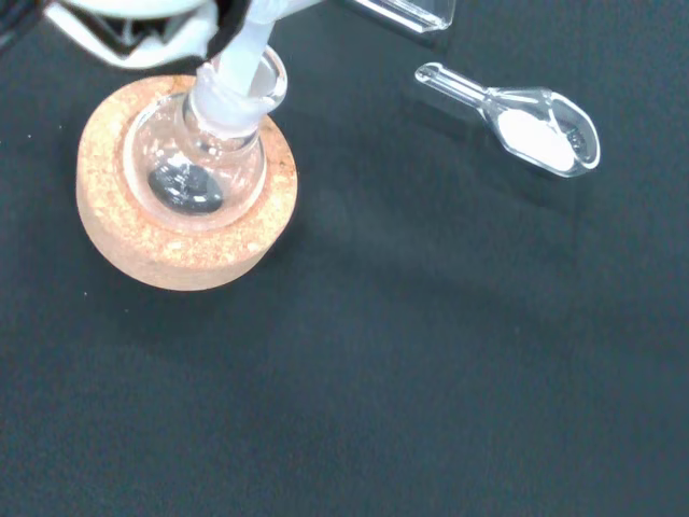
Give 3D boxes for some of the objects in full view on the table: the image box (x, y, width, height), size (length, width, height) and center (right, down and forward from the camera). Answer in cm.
clear glass container: [124, 47, 163, 185]; [4.8, 3.4, 9.5]; [-5.1, -3.4, 22.4] cm
glass weighing funnel: [416, 62, 185, 116]; [10.4, 3.0, 2.3]; [8.5, -7.4, 34.0] cm

